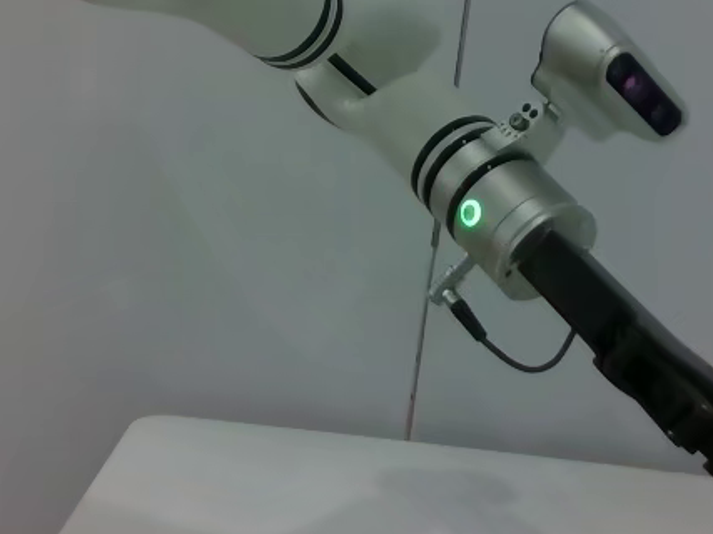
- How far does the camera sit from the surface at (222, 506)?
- 26.0 inches
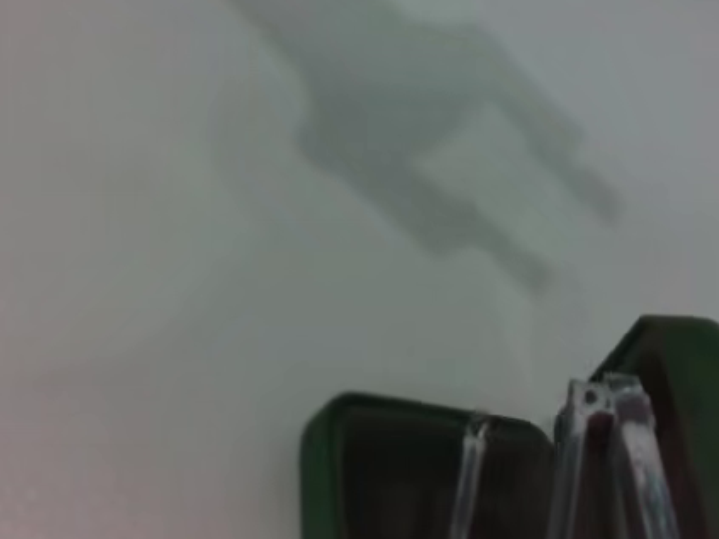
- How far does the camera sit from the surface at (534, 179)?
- 12.9 inches
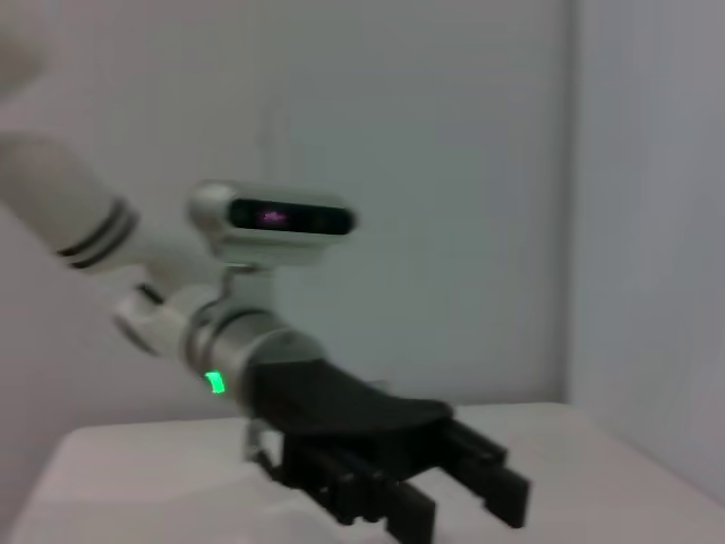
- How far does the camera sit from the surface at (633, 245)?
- 28.6 inches
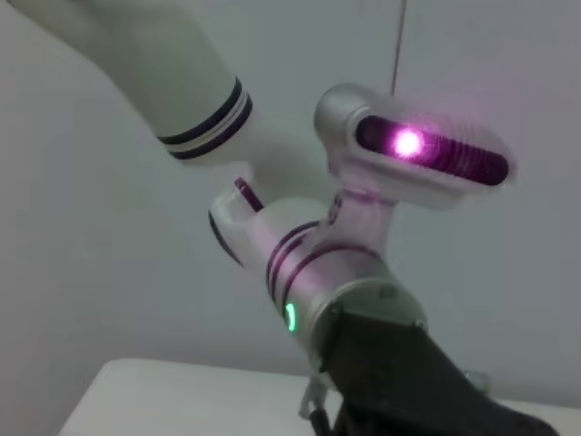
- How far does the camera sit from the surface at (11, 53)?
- 29.5 inches
